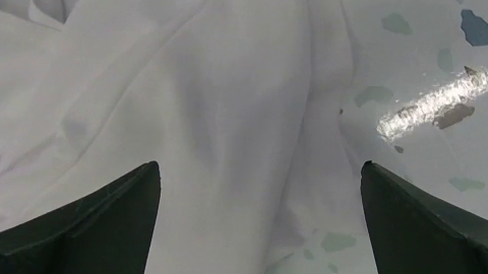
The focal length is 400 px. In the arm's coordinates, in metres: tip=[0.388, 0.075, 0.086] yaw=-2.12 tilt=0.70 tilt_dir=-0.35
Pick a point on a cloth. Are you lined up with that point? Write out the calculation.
Cloth: at (199, 60)
Going straight down, the gripper lands at: (282, 131)
Offset right in the picture ≈ -0.045 m
Offset up in the picture ≈ 0.039 m
Picture right, in the arm's axes = (cos(yaw), sin(yaw)) = (cos(-2.12), sin(-2.12)) = (-0.522, -0.853)
Picture up, in the arm's axes = (-sin(yaw), cos(yaw)) = (0.853, -0.522)
Move = offset right × picture right + offset up × picture up = -0.045 × (-0.522, -0.853) + 0.039 × (0.853, -0.522) = (0.057, 0.018) m
New position = tip + move = (0.388, 0.075) + (0.057, 0.018) = (0.445, 0.093) m
Distance to move = √(0.057² + 0.018²) = 0.060 m
Lined up (within 0.02 m)? 0.060 ≥ 0.02, so no
